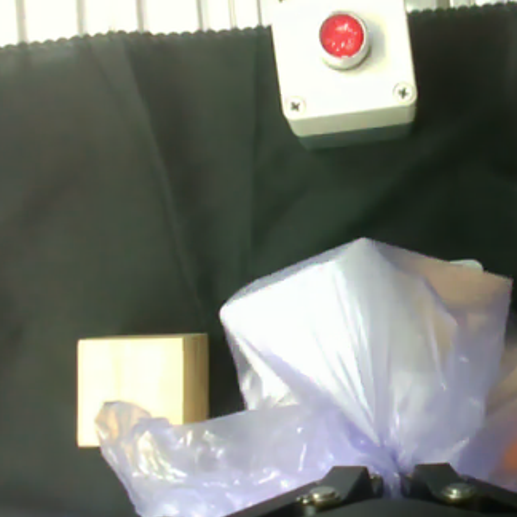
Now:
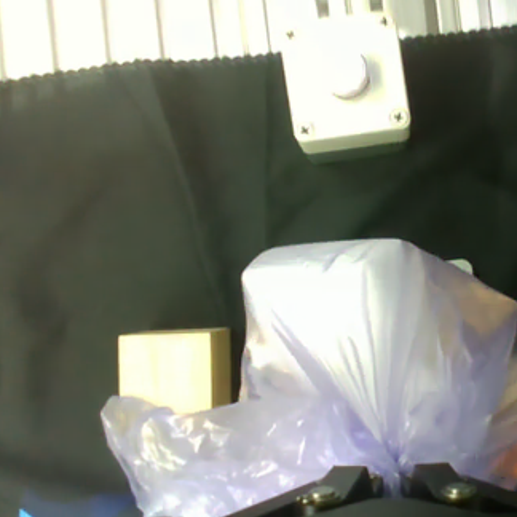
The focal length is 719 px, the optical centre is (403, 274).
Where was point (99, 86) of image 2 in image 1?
[68, 60]
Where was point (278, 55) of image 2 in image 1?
[269, 27]
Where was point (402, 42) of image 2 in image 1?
[409, 15]
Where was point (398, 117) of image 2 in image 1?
[402, 93]
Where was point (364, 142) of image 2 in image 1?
[364, 124]
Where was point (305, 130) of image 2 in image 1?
[295, 106]
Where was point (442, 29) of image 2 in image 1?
[453, 3]
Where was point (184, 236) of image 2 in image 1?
[159, 230]
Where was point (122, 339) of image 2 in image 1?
[82, 343]
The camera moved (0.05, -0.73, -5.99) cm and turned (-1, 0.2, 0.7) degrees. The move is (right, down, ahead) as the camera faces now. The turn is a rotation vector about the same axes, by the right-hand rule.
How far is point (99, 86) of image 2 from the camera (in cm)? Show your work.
Match in image 1: (68, 60)
Lens distortion: small
With the camera's turn undone = (68, 60) rotated by (1, -0.2, -0.7) degrees = (60, 50)
Shift in x = 60 - 99 = -39 px
Pixels from centre = 60 - 403 = -343 px
Depth = (focal length × move right - pixels from centre × move ahead) / shift = (719 × 0.05 - (-343) × (-5.99)) / (-39) = (35.95 - 2054.57) / (-39) = -2018.62 / (-39) = 51.8 cm
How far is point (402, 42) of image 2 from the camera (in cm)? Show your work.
Match in image 1: (409, 15)
Lens distortion: small
With the camera's turn undone = (409, 15) rotated by (1, -0.2, -0.7) degrees = (403, 1)
Shift in y = 1 - 42 = -41 px
Pixels from centre = 1 - 274 = -273 px
Depth = (focal length × move down - pixels from centre × move ahead) / shift = (719 × (-0.73) - (-273) × (-5.99)) / (-41) = (-524.87 - 1635.27) / (-41) = -2160.14 / (-41) = 52.7 cm
